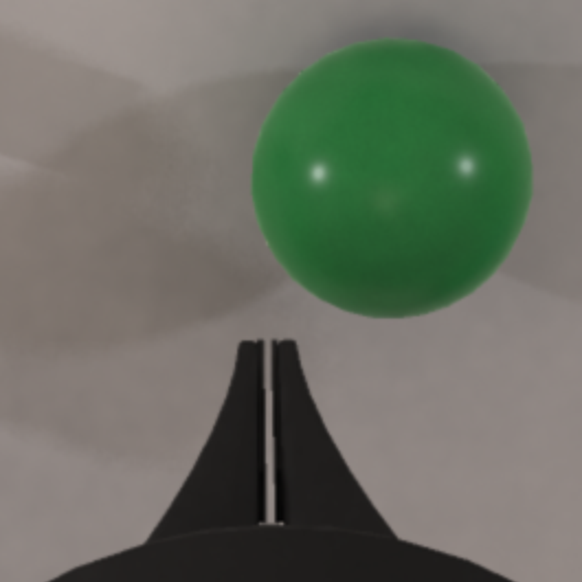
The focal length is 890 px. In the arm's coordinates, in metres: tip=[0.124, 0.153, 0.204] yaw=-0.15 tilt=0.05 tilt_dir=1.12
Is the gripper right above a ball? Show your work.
Ball: pixel (392, 178)
Going straight down, the gripper lands at: (256, 86)
Offset right in the image ≈ 0.026 m
Offset up in the image ≈ 0.002 m
Image right, in the arm's axes = (cos(yaw), sin(yaw)) = (cos(-0.15), sin(-0.15)) = (0.989, -0.149)
Image up, in the arm's axes = (-sin(yaw), cos(yaw)) = (0.149, 0.989)
Move = offset right × image right + offset up × image up = 0.026 × (0.989, -0.149) + 0.002 × (0.149, 0.989) = (0.026, -0.002) m
Target = tip + move = (0.124, 0.153) + (0.026, -0.002) = (0.150, 0.151) m
Length of the move = √(0.026² + (-0.002)²) = 0.026 m
Lined up (within 0.02 m)? 0.026 ≥ 0.02, so no
